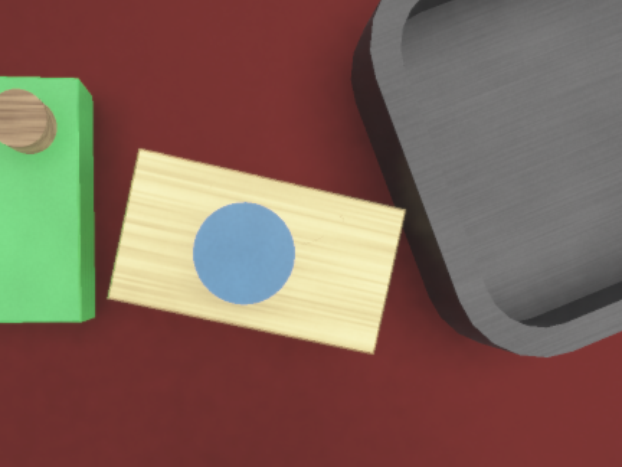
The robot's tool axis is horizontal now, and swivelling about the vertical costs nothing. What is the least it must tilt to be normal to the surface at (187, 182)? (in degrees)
90 deg.

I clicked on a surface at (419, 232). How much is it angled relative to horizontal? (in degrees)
90 deg.

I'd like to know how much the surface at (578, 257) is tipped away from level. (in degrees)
0 deg.

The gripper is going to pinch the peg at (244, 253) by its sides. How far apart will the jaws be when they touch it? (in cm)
1.8 cm.

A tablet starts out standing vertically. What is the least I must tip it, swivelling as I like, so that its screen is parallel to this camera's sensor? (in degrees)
82 deg.

